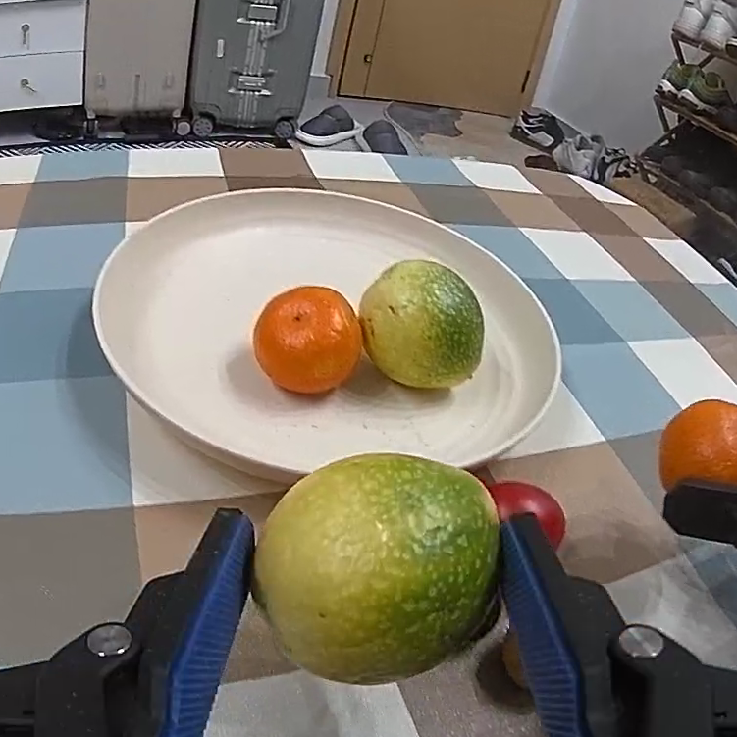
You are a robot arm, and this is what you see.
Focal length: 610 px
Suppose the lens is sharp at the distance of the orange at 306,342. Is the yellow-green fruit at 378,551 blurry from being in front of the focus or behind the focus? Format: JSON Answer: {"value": "in front of the focus"}
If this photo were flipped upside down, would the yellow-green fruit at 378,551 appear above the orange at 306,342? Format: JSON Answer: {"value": "yes"}
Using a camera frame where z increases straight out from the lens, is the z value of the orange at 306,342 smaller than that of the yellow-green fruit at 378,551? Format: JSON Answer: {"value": "no"}
